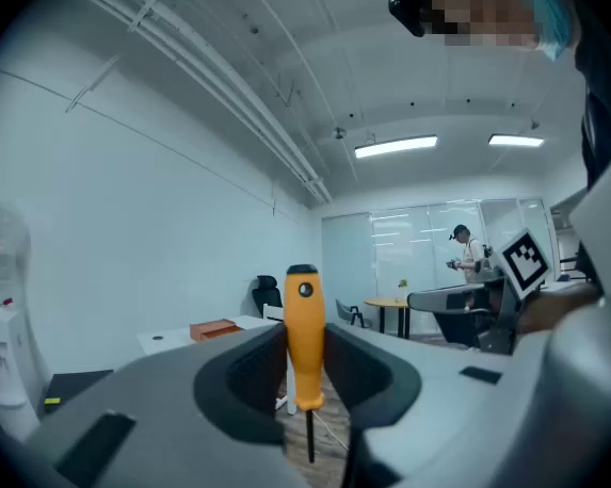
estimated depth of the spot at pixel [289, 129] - 2.5m.
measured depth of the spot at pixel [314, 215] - 3.7m.
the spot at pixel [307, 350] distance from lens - 0.1m.
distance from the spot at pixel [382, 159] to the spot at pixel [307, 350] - 4.1m.
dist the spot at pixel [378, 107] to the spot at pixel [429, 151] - 1.7m.
